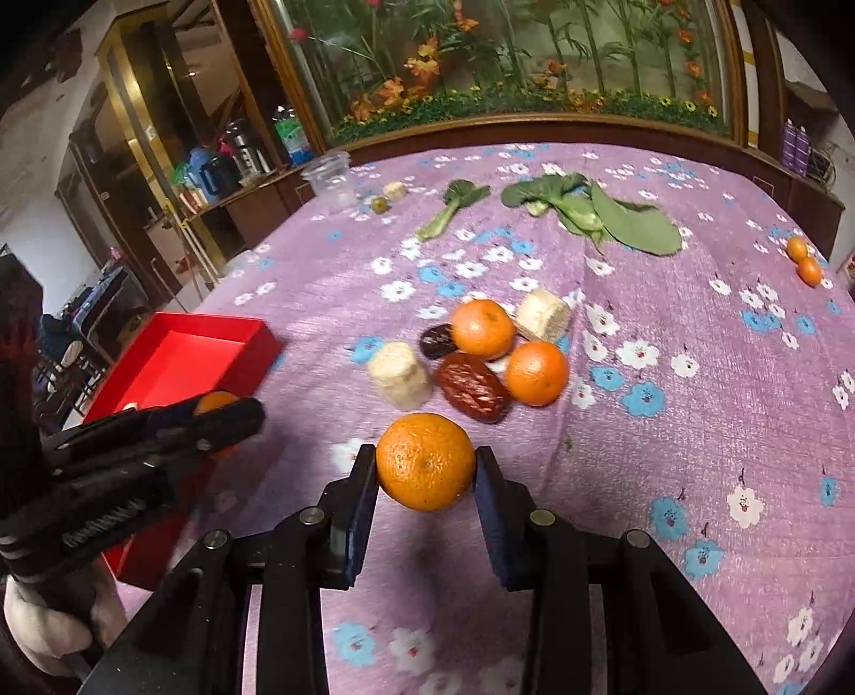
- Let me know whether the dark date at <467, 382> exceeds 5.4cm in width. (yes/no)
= no
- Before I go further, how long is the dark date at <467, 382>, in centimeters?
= 4.4
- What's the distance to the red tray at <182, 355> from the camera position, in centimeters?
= 29.2
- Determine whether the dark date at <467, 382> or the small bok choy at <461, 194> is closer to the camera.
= dark date
